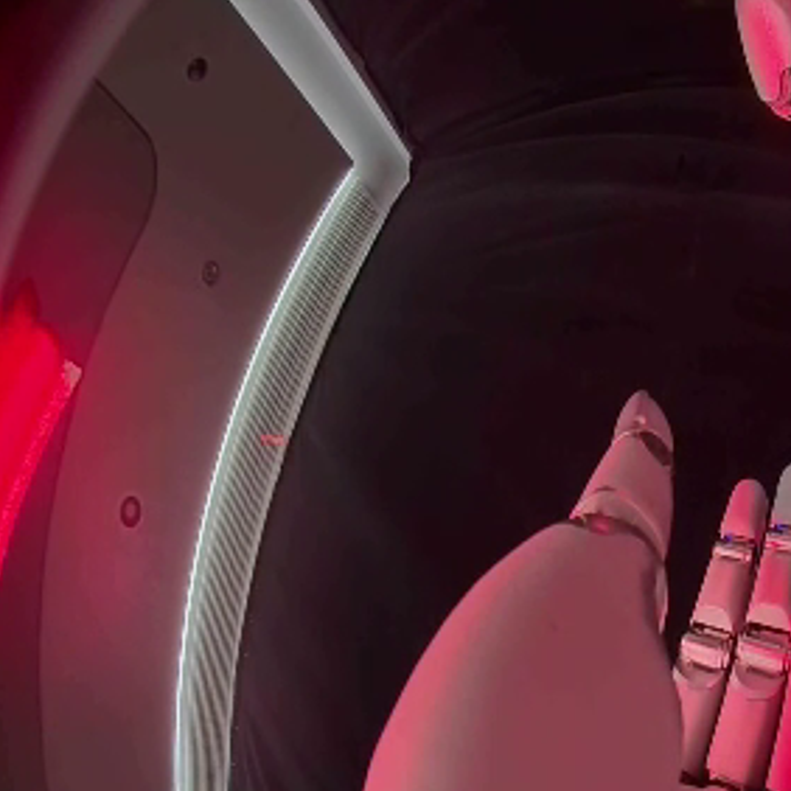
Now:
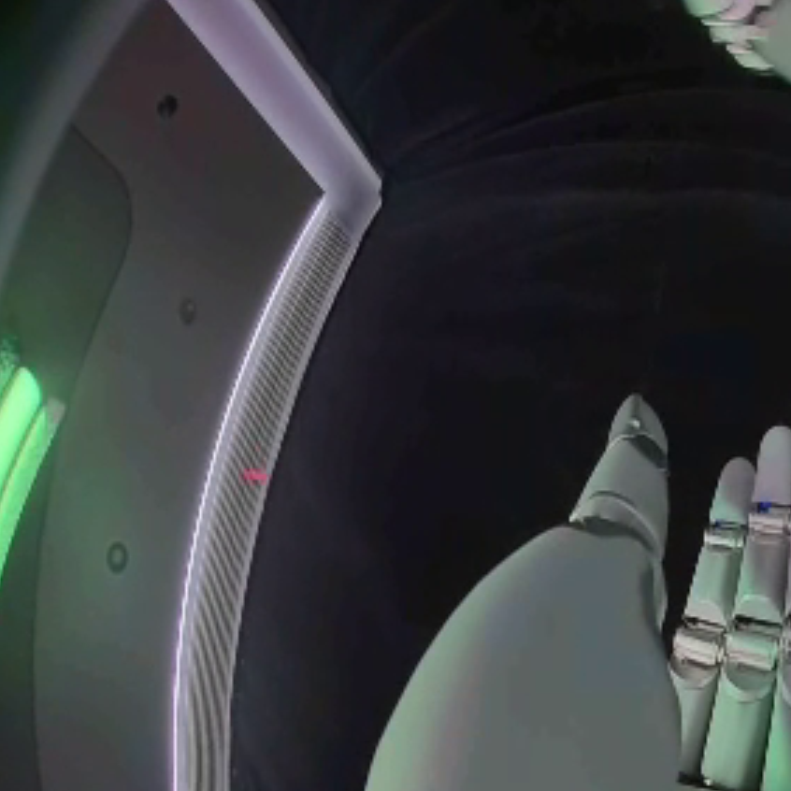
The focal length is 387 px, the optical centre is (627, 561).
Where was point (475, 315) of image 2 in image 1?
[499, 300]
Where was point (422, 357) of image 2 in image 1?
[443, 338]
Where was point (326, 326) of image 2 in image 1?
[349, 298]
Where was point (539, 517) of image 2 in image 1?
[548, 512]
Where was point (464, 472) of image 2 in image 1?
[480, 459]
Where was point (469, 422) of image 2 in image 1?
[488, 408]
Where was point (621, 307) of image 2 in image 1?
[647, 306]
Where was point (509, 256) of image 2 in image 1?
[536, 243]
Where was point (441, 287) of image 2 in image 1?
[467, 269]
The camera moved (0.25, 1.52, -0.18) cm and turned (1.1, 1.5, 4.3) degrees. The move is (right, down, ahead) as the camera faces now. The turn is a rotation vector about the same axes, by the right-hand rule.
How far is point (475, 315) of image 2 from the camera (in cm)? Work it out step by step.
Match in image 1: (499, 300)
Lens distortion: too large to triangulate
Estimated depth ≈ 74.0 cm
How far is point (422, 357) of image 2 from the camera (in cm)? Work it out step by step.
Match in image 1: (443, 338)
Lens distortion: too large to triangulate
Estimated depth ≈ 75.6 cm
